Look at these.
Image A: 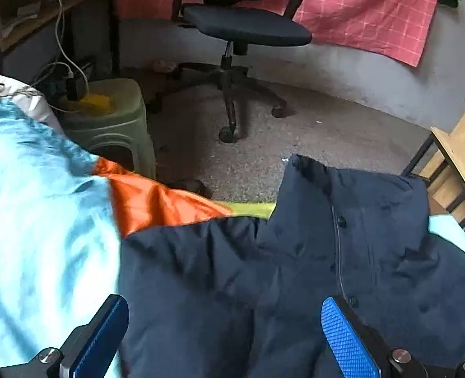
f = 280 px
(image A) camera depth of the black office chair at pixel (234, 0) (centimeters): 111.6
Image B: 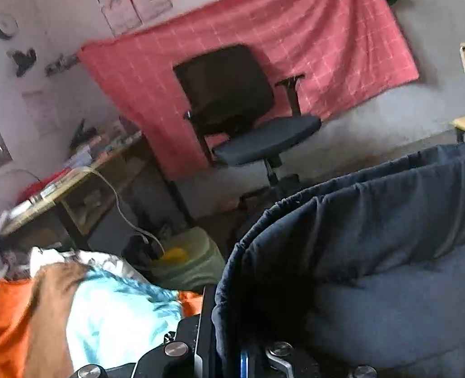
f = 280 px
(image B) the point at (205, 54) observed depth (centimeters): 136.1
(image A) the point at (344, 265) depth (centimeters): 29.3
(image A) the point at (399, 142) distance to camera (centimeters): 155.6
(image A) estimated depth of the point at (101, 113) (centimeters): 63.2
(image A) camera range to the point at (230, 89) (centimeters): 119.7
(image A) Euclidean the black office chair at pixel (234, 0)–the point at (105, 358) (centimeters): 142.4
